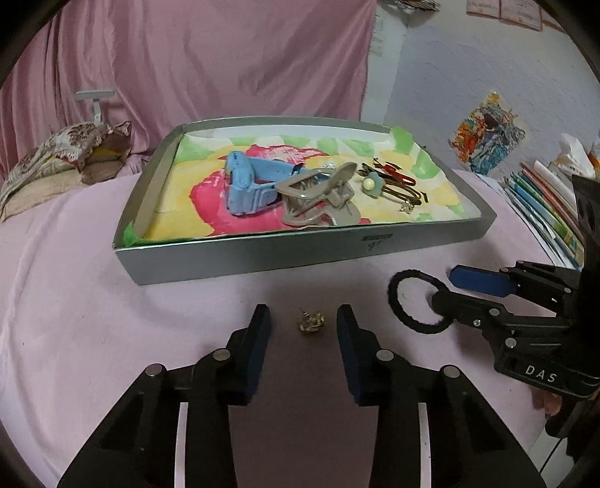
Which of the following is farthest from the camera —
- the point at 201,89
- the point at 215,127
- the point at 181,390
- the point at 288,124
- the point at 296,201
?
the point at 201,89

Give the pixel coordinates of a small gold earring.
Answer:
(311, 323)

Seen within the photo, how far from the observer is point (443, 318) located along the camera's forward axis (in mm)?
138

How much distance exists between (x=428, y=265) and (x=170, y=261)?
189 millimetres

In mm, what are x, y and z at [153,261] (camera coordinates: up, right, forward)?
(-5, -85, 113)

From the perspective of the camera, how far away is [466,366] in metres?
0.113

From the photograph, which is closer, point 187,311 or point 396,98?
point 187,311

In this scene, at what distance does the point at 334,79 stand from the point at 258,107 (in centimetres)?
42.1

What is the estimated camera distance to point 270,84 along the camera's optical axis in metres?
0.911

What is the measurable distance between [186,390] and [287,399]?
2.17 inches

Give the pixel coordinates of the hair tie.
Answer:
(413, 300)

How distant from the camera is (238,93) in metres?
0.905

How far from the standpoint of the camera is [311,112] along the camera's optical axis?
1064 millimetres

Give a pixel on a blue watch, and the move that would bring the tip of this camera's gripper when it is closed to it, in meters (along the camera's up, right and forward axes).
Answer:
(248, 184), offset (0.083, -0.037, 0.023)

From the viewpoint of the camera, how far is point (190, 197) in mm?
192

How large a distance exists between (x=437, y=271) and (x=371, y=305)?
0.076 metres

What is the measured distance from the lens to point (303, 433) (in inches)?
3.41

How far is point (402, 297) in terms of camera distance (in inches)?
5.85

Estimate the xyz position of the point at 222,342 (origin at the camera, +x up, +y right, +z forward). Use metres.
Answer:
(-0.049, -0.043, 0.113)

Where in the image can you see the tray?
(300, 255)

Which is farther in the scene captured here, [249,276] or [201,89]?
[201,89]

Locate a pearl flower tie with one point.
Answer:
(371,184)
